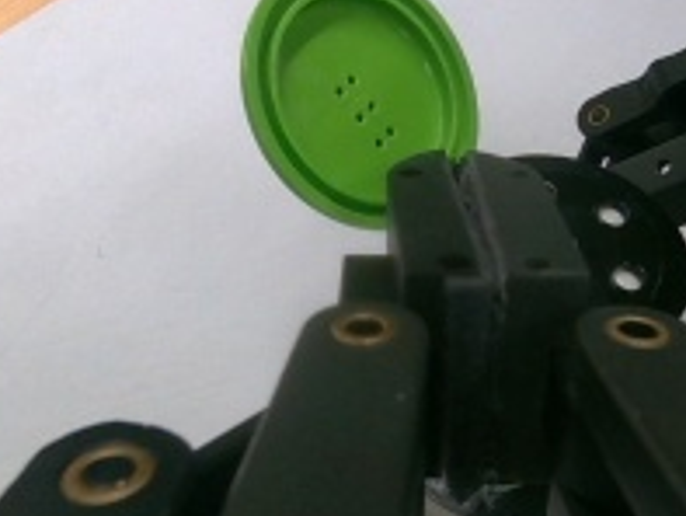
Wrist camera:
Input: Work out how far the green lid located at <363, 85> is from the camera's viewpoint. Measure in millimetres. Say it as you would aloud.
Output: One hundred thirty-eight millimetres
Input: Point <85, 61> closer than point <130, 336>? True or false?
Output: False
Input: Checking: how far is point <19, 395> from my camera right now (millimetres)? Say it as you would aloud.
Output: Two hundred eleven millimetres
